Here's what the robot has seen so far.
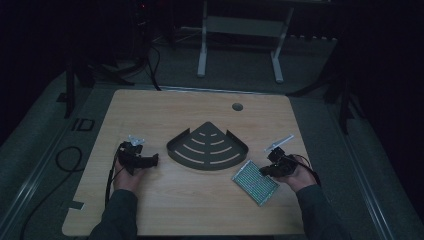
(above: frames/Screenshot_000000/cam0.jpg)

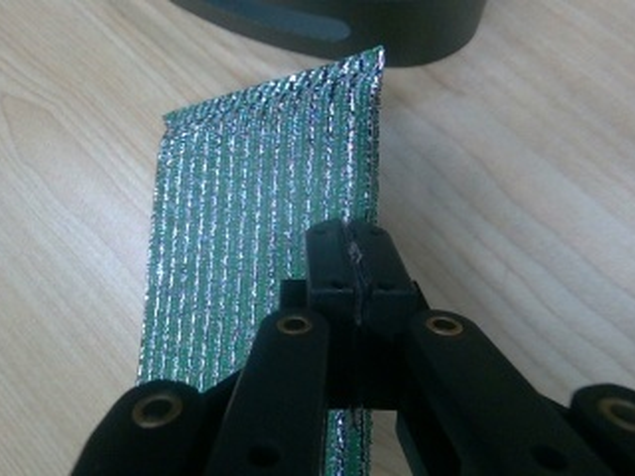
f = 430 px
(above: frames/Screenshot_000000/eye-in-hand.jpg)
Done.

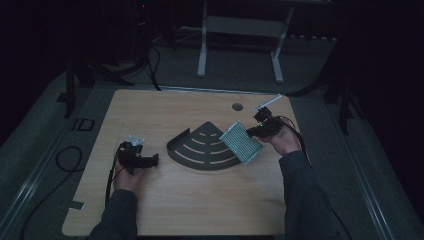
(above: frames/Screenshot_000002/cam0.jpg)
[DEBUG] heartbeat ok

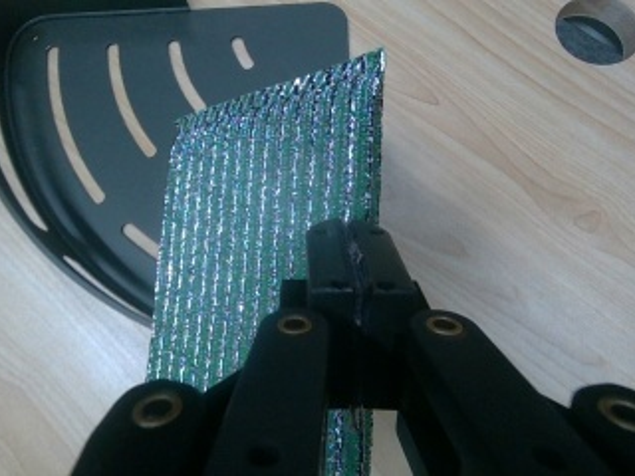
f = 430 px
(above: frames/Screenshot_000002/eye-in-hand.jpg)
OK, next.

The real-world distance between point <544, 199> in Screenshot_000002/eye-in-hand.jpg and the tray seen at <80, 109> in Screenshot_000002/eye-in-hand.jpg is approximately 27.9 cm.
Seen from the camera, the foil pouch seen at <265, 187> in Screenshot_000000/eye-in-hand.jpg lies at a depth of 14.3 cm.
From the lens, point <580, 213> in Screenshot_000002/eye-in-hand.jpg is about 23.9 cm away.
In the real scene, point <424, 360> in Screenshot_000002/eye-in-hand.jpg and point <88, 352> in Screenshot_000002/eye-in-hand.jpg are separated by 21.5 cm, point to point.
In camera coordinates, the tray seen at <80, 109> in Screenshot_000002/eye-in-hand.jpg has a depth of 26.1 cm.
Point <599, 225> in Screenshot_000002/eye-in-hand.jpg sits 23.7 cm from the camera.
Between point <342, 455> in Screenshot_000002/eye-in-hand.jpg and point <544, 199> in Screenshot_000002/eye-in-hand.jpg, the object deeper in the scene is point <544, 199> in Screenshot_000002/eye-in-hand.jpg.
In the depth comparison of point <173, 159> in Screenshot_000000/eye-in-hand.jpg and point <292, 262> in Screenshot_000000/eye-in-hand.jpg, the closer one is point <292, 262> in Screenshot_000000/eye-in-hand.jpg.
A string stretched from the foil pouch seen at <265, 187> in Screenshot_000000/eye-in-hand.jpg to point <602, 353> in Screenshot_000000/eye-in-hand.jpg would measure 13.0 cm.
